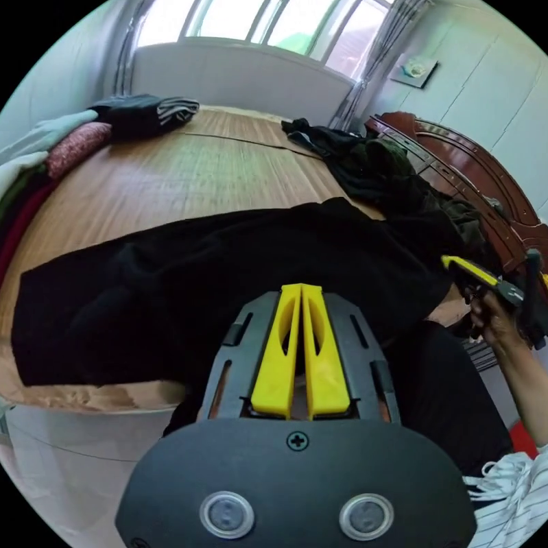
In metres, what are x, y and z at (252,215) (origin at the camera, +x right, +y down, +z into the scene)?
(-0.045, -0.120, 0.393)

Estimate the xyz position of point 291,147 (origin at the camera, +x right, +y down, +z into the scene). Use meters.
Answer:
(0.070, -0.644, 0.879)

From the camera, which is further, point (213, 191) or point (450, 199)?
point (450, 199)

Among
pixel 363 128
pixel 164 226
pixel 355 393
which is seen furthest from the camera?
pixel 363 128

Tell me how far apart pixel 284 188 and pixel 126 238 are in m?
0.456

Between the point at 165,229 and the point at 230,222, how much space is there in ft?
0.393

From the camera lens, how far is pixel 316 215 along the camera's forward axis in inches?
16.74

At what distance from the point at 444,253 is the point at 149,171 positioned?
1.022 m

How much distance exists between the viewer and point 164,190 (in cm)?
43.7

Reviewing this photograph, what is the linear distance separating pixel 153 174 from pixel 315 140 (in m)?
0.851

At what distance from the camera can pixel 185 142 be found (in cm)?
65.6

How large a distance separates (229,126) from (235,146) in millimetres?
354

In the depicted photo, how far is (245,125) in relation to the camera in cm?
100.0

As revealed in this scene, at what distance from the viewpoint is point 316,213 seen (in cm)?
42.6

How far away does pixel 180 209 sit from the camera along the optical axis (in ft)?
1.327

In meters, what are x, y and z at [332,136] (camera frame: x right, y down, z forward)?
(0.289, -0.753, 0.877)

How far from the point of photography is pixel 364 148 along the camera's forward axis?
0.804 meters

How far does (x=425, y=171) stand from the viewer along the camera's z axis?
4.135 feet

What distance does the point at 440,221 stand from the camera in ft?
1.772

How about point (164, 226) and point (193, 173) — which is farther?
point (193, 173)

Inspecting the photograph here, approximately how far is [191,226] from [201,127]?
33.45 inches

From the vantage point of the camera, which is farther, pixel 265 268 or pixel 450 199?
pixel 450 199

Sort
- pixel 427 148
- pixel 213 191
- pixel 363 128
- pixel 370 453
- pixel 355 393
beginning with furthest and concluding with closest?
pixel 363 128 → pixel 427 148 → pixel 213 191 → pixel 355 393 → pixel 370 453
